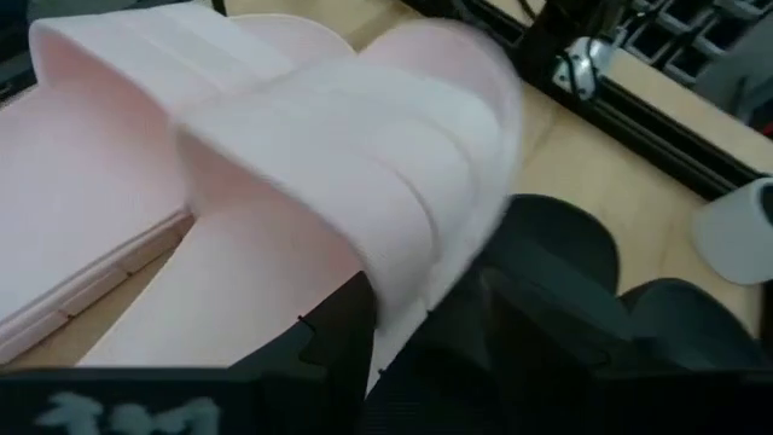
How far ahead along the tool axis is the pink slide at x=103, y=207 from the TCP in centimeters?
8.7 centimetres
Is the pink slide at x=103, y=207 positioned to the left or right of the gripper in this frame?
left
